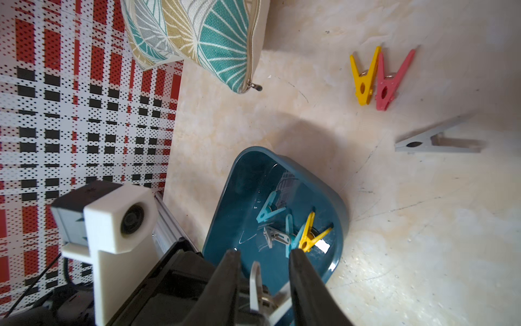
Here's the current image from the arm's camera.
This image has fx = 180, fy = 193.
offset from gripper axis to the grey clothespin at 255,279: left 0.4 inches, down 1.0 inches
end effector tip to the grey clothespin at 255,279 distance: 1.1 inches
